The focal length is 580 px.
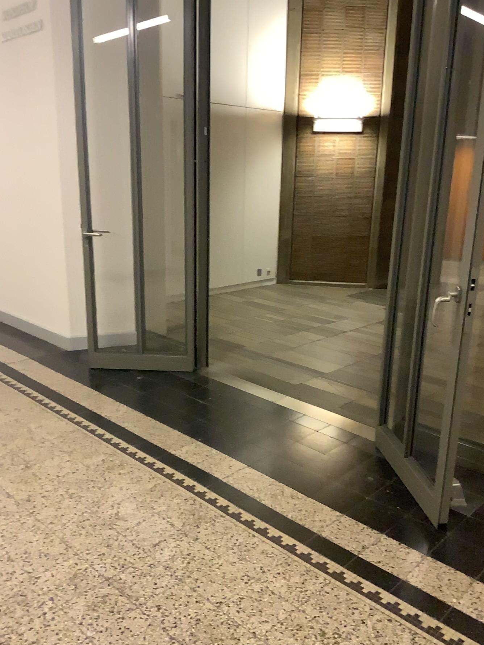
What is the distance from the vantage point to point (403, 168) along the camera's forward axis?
9.60 ft

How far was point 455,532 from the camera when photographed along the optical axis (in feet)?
8.23

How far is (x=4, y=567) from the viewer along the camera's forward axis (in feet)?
7.28

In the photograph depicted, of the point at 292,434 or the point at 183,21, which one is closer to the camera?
the point at 292,434

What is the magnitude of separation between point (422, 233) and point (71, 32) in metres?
3.11

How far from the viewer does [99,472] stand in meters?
2.93

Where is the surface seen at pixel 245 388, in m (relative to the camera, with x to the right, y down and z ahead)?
(0.03, 0.46, 4.07)

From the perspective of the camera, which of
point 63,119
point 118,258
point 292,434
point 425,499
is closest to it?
point 425,499

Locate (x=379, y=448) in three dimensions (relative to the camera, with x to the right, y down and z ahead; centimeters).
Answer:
(74, 68, 314)

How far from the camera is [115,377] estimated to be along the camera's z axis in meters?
4.22

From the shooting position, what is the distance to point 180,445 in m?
3.24

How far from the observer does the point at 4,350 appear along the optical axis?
15.6 feet

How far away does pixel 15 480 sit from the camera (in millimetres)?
2828

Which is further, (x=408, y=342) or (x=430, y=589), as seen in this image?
(x=408, y=342)

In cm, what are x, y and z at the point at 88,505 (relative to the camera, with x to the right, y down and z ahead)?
(-70, 84, 265)

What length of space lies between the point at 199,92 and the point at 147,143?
3.32ft

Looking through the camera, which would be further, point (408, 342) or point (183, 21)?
point (183, 21)

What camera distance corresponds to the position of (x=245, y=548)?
238 cm

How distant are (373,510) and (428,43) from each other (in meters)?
2.20

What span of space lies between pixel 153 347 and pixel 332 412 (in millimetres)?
1708

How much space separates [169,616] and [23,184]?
13.2 ft

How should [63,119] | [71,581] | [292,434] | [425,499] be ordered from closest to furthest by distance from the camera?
[71,581] → [425,499] → [292,434] → [63,119]

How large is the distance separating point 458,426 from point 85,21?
12.8 feet
